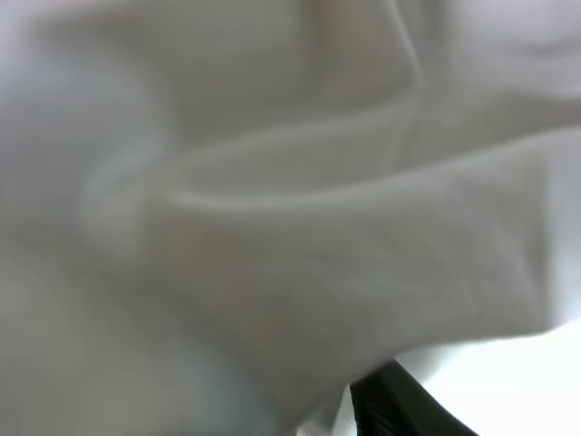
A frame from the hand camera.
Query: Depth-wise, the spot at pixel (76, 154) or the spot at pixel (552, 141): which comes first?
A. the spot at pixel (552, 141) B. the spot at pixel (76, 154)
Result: B
